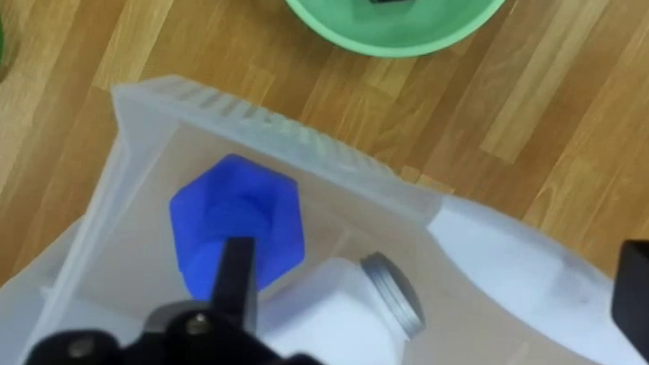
What distance is the seasoning bottle at [339, 323] from the camera at?
[a] 33 cm
[b] 21 cm
b
What depth does the camera see the open drawer at [280, 129] at?
[a] 18 cm
[b] 33 cm
[c] 111 cm
[d] 61 cm
a
Determine whether the point at [571, 92] is positioned farther from the camera than the point at [486, 351].
[a] Yes
[b] No
a
how far away is the point at [13, 165] from the camera in this shot
[a] 46 cm
[b] 68 cm
a
